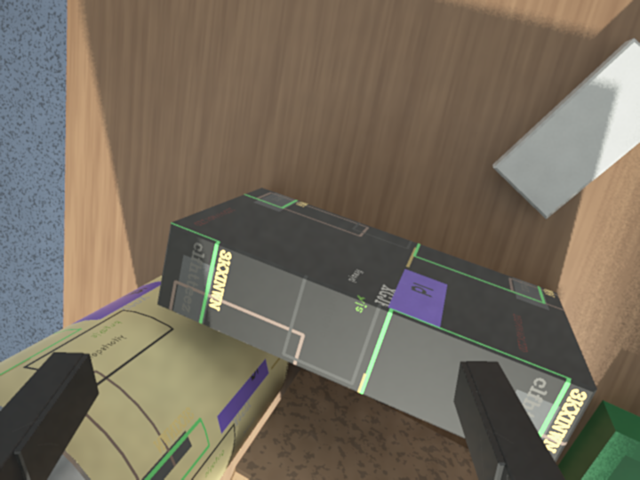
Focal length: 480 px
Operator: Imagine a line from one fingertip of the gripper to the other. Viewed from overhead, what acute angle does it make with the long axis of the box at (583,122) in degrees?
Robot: 49
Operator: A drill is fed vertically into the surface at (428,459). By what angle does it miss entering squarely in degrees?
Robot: 90
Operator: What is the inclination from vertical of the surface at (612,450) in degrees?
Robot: 90
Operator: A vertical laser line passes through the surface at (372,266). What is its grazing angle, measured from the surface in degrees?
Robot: 0
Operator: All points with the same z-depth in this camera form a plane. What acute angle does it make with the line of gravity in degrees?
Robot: 67
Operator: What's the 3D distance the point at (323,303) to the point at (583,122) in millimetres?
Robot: 95
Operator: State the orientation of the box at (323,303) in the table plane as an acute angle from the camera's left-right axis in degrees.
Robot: 16
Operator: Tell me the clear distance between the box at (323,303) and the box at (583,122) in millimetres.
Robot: 24
